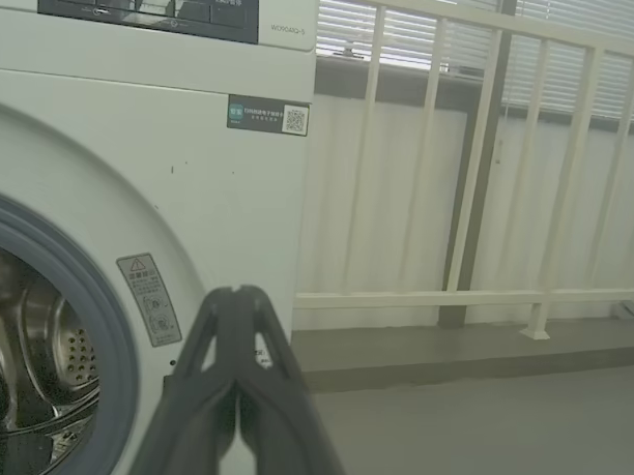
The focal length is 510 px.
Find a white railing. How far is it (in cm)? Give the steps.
Position in the image: (548, 295)
Edges: (558, 302), (592, 32)
Size in the image = sqrt((592 - 558)^2 + (302 - 32)^2) = 272 px
True size: about 76.1 cm
Depth = focal length * true size / size in the image = 510 * 76.1 / 272 = 142.7 cm
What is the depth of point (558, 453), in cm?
108.4
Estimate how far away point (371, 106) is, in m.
1.257
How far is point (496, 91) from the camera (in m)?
1.335
